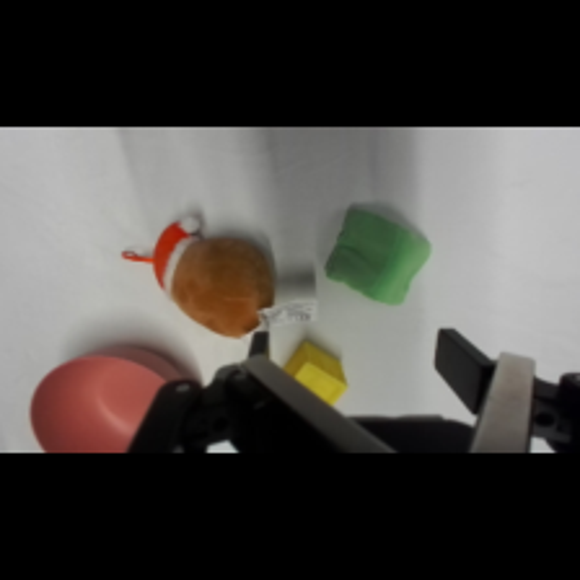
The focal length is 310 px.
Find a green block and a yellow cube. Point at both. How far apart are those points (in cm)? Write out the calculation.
Green block: pixel (379, 257), depth ≈ 30.1 cm
Yellow cube: pixel (322, 374), depth ≈ 33.4 cm
Gap across the image ≈ 13.1 cm
Depth gap = 33.4 − 30.1 = 3.3 cm
Distance = √(gap across the image² + depth gap²) = √(13.1² + 3.3²) = 13.5 cm
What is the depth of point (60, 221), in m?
0.333
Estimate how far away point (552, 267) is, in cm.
35.3
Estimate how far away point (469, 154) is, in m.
0.318
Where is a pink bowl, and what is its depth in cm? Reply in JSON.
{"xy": [97, 402], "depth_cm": 38.9}
